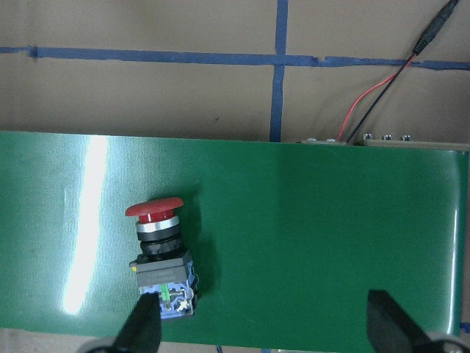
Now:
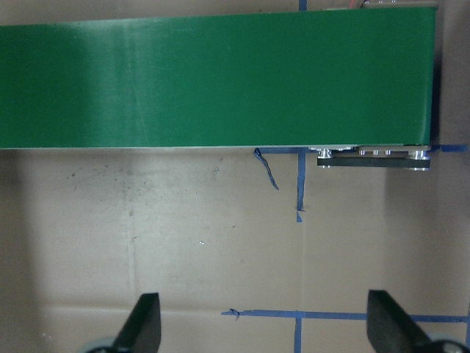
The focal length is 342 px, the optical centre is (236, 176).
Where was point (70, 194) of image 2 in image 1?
out of view
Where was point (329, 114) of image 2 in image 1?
[308, 299]
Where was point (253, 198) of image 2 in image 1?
out of view
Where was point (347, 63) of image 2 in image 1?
[337, 224]
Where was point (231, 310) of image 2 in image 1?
out of view
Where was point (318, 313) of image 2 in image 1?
out of view
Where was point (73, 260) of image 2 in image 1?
out of view
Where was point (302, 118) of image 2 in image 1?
[266, 302]
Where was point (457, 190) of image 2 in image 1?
out of view
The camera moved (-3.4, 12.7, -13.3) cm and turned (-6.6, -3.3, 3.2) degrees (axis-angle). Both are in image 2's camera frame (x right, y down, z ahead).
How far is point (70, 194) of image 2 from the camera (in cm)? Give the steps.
In image 1: out of view, so can't triangulate
Estimated depth ≈ 50.5 cm
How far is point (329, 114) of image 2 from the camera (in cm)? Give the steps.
In image 1: (308, 299)
Lens distortion: small
Corrected for the turn = (308, 299) rotated by (6.6, 3.3, -3.2) degrees = (332, 253)
Disparity in y = 253 - 114 = 139 px
Pixels from centre = 253 - 176 = 77 px
Depth = (focal length × move down - pixels from centre × move ahead) / disparity = (342 × 12.7 - 77 × (-13.3)) / 139 = (4343.4 - (-1024.1)) / 139 = 5367.5 / 139 = 38.6 cm
